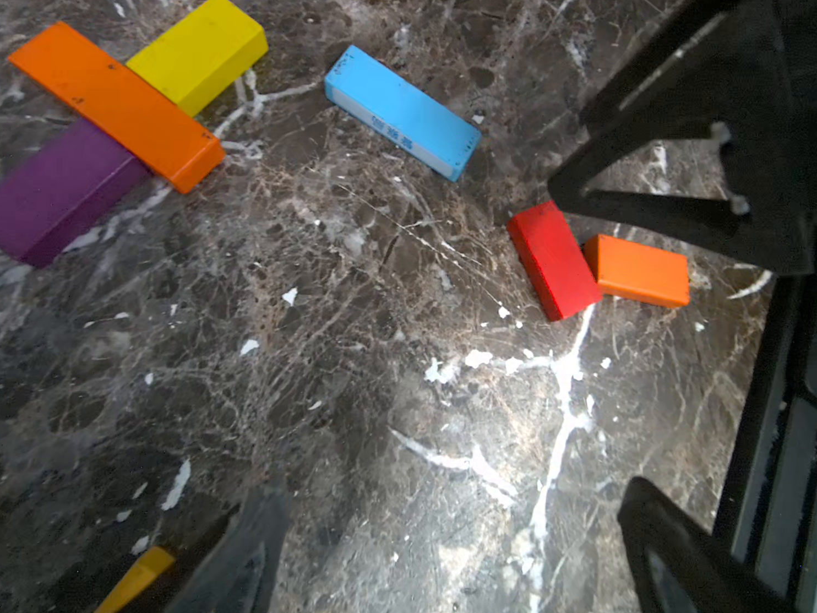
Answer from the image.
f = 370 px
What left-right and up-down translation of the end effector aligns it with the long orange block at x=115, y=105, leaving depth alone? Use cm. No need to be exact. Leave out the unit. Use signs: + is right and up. (-15, +8)
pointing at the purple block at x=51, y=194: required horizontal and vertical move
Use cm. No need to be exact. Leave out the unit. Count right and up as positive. (-17, +5)
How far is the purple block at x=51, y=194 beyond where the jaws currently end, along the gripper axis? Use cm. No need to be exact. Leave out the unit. 9
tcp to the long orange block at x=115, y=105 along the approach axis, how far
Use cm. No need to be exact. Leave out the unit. 13
